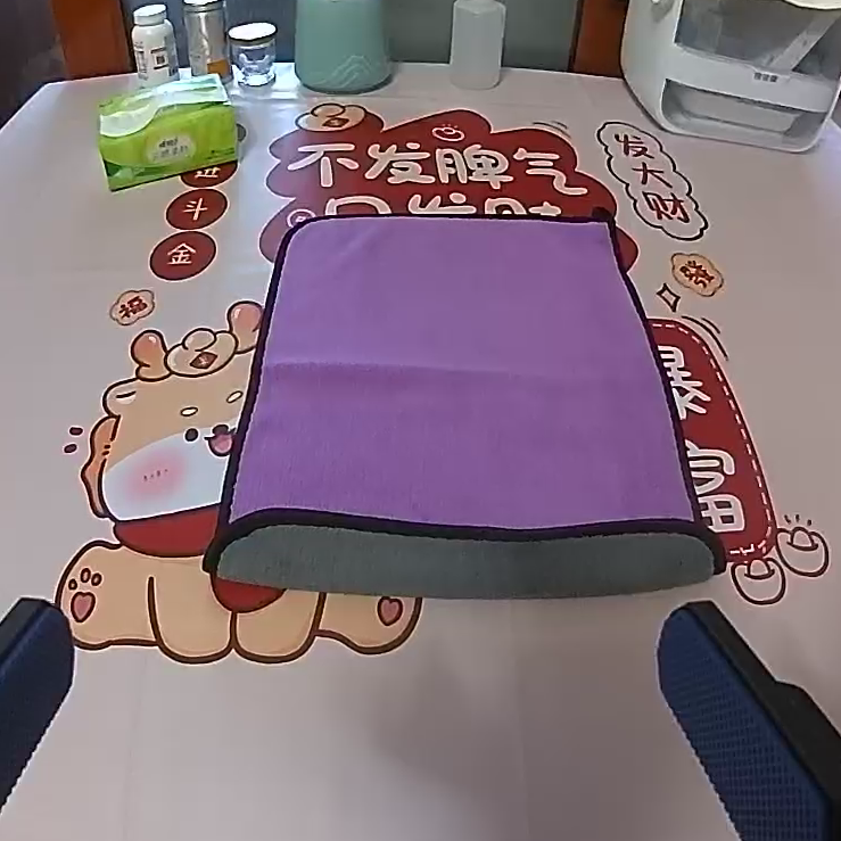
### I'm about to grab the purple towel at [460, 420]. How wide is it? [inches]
12 inches

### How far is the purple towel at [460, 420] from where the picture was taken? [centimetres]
45 centimetres

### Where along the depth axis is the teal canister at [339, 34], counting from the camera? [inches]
27 inches

